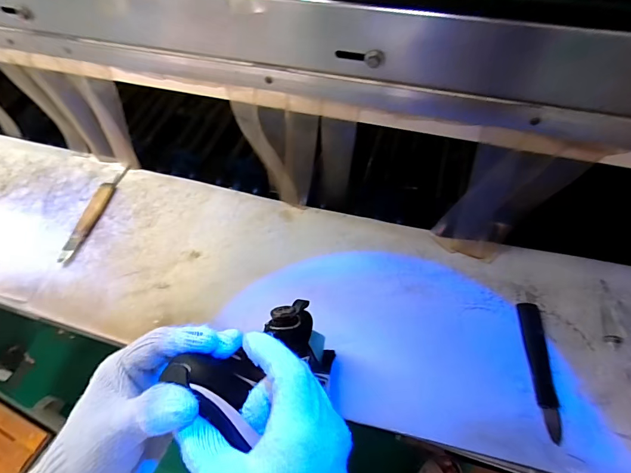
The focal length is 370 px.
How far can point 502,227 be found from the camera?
21.98 inches

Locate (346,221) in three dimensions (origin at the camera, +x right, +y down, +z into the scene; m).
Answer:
(0.051, -0.024, 0.614)

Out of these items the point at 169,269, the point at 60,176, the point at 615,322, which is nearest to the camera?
the point at 615,322

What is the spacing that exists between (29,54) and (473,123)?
63.9 cm

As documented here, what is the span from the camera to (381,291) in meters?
0.547

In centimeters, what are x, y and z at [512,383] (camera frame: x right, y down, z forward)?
(25.3, 18.9, 47.9)

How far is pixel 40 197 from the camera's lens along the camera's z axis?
0.690 meters

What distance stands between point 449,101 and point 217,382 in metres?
0.375

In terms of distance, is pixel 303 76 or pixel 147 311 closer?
pixel 303 76

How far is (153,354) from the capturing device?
0.302 metres

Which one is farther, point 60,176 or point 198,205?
point 60,176

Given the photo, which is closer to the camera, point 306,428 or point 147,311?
point 306,428

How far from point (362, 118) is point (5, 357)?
157.7 cm

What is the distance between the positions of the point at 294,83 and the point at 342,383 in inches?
15.10

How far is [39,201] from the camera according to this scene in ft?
2.244

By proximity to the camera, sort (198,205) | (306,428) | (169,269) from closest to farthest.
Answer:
(306,428), (169,269), (198,205)

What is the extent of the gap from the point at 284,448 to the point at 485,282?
431 mm

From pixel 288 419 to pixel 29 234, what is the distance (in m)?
0.628

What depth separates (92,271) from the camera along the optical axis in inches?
23.39

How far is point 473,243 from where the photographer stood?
581mm

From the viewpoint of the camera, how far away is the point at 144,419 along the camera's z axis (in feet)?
0.831

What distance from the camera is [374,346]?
1.695 feet

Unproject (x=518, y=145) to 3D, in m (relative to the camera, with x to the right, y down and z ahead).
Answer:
(0.232, -0.104, 0.427)
